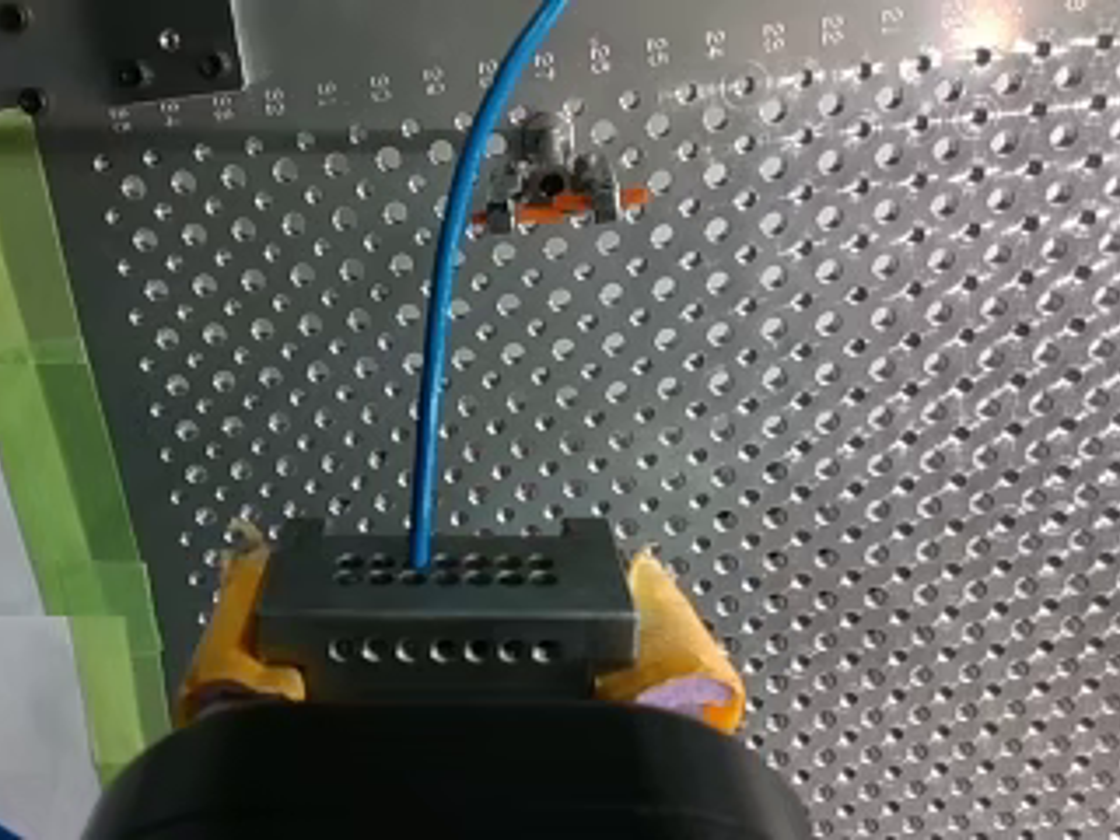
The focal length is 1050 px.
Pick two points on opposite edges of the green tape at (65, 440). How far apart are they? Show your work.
True span ≈ 4.9 cm
Endpoints: (0, 457), (105, 430)
Apparent span = sqrt((105 - 0)^2 + (457 - 430)^2) = 108 px
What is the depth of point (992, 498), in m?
0.427
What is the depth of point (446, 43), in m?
0.380
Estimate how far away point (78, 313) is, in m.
0.429
